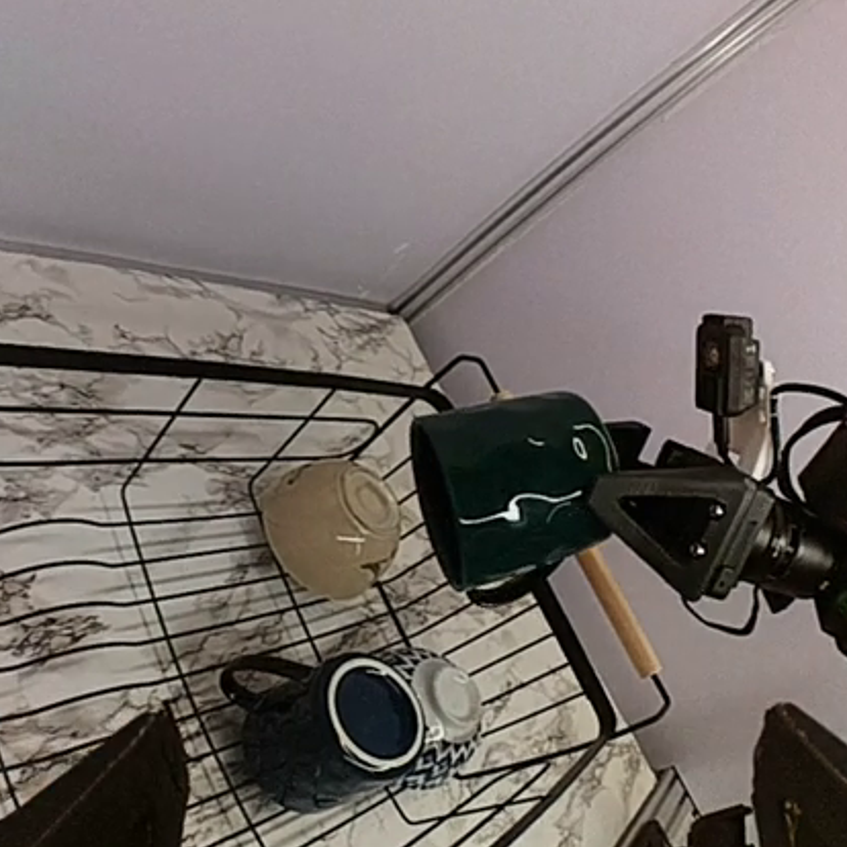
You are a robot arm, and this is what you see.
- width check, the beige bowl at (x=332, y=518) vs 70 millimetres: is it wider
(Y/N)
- Y.
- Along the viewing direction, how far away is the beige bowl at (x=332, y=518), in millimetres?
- 493 millimetres.
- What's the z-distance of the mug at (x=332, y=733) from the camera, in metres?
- 0.346 metres.
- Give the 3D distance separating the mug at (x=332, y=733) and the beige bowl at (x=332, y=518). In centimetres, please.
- 17.7 centimetres.
